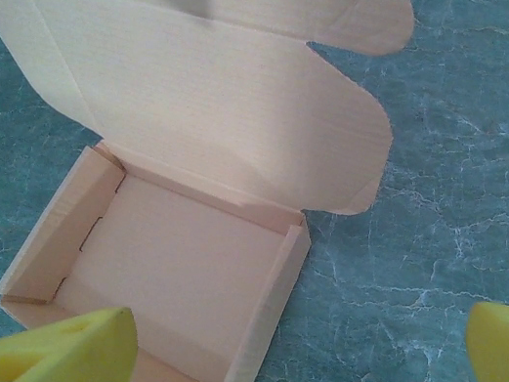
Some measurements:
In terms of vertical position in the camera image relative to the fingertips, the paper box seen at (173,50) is further up.
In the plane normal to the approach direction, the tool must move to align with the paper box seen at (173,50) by 5.2 cm left and 5.1 cm up.
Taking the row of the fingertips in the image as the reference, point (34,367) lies below it.
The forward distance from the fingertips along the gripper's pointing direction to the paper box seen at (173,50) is 9.7 cm.
